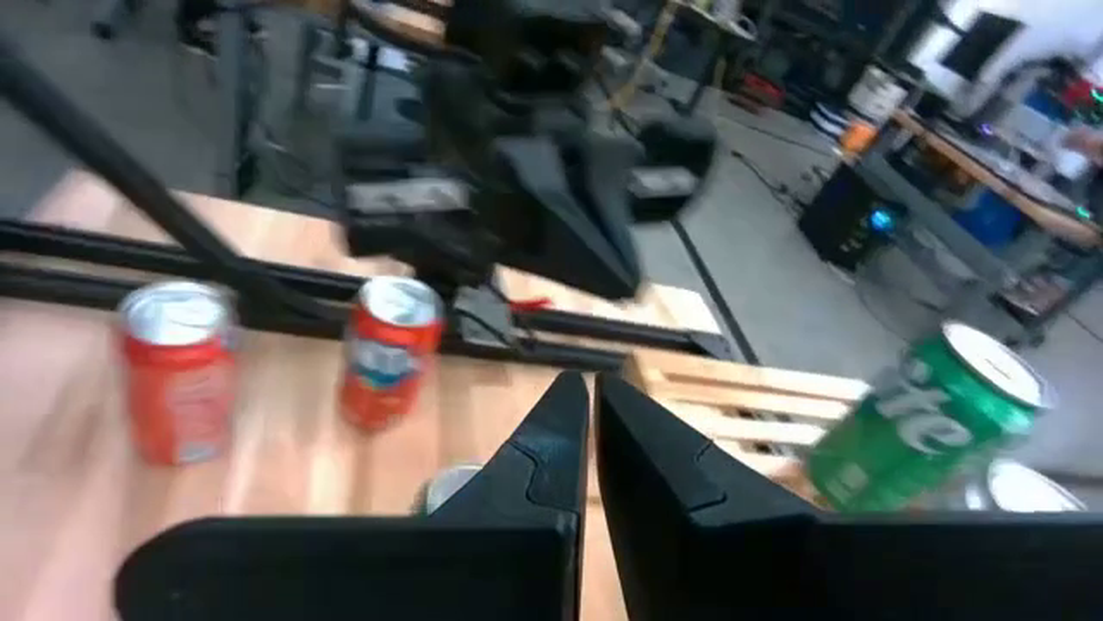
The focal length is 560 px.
Question: Which should a helper touch first if told to work through the objects from left to right in this photo, the red can at (397, 325) or the green can at (955, 402)?
Answer: The red can

Question: Would sliding the green can at (955, 402) leftward in the image start closing the horizontal gap to the red can at (397, 325)?
Answer: Yes

